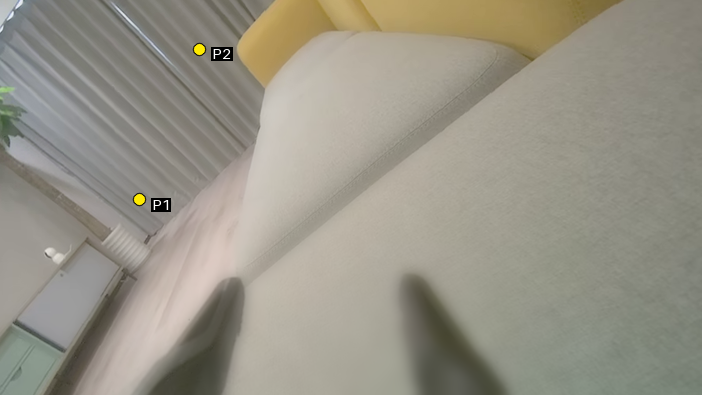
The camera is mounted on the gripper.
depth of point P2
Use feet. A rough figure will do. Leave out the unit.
11

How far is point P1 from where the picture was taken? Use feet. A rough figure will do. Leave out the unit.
12

